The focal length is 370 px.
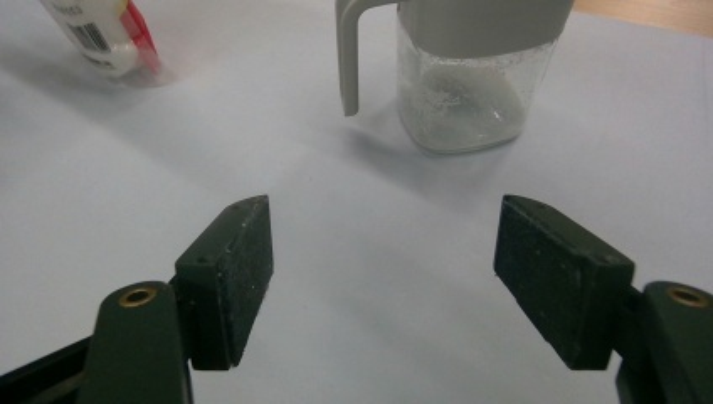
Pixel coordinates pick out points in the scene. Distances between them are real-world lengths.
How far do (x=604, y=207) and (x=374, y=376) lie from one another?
0.472ft

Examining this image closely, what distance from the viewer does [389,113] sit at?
24.5 cm

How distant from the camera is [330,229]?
0.198 m

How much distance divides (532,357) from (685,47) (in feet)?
0.816

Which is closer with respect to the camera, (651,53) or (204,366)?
(204,366)

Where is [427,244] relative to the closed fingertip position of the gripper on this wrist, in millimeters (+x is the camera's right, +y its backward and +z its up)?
(28, -75, -16)

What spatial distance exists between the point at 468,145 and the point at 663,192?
101mm

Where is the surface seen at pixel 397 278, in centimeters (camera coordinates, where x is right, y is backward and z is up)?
(2.0, -17.9, -3.8)

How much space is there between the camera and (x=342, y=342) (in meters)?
0.164

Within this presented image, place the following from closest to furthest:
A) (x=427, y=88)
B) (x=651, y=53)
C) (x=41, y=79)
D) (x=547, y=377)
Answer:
(x=547, y=377) → (x=427, y=88) → (x=651, y=53) → (x=41, y=79)

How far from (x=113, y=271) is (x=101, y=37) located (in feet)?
0.536

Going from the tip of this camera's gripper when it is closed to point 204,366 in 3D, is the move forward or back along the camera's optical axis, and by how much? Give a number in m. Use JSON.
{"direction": "back", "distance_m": 0.041}

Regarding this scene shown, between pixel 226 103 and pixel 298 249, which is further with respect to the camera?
pixel 226 103

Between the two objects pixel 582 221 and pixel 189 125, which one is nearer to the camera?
pixel 582 221

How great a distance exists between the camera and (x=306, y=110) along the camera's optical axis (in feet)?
0.841

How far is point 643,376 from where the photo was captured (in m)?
0.061

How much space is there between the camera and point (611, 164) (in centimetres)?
20.3

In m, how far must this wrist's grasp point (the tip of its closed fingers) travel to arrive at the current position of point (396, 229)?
0.083

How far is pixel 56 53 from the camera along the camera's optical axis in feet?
1.099

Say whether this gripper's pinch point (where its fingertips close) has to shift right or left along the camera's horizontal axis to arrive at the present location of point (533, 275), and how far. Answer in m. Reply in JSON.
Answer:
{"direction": "right", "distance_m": 0.033}

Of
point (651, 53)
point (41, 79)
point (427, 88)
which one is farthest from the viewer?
point (41, 79)

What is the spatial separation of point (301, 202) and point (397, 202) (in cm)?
5.5

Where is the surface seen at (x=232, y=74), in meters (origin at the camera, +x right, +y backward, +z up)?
(-0.098, -0.290, 0.101)

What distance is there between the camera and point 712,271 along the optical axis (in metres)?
0.164

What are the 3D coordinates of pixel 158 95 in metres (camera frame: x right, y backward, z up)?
(-0.154, -0.284, 0.083)

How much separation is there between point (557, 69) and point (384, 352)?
0.729 ft

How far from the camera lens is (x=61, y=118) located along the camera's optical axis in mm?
279
